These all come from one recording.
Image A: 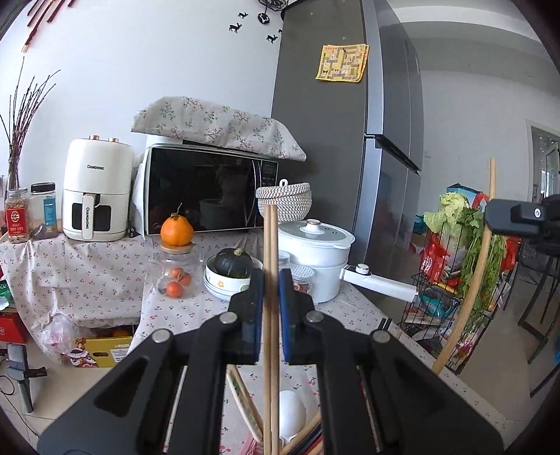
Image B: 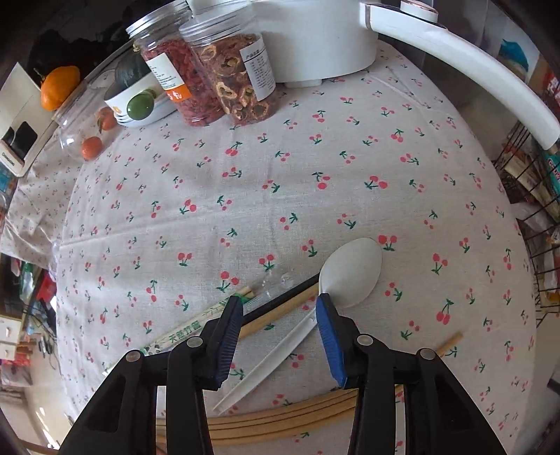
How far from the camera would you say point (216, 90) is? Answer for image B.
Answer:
Roughly 0.149 m
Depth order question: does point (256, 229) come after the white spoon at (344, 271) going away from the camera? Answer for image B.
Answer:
Yes
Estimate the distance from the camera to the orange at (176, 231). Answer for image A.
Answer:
Roughly 0.453 m
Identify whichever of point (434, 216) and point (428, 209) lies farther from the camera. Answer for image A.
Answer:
Point (428, 209)
